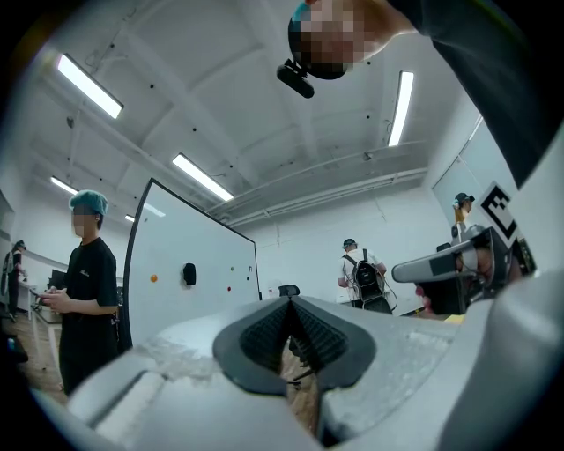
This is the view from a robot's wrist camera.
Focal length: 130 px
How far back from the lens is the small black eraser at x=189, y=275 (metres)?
0.571m

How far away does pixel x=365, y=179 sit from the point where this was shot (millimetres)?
2841mm

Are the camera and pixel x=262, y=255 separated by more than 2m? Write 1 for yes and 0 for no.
1

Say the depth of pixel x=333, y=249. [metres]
2.902m

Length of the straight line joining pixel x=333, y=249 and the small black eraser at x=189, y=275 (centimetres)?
283.6cm

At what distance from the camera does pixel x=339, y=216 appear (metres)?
3.076m

